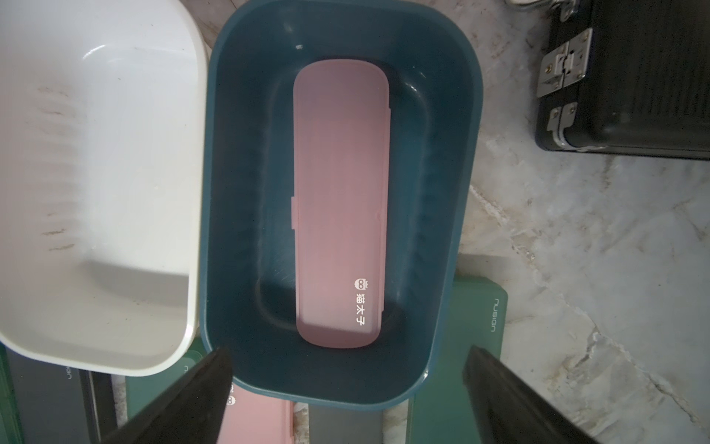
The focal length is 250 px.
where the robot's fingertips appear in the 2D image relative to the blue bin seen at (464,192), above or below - Below.
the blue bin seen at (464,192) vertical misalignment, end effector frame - Up 3.5cm.
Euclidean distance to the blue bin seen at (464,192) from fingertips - 11.2cm.
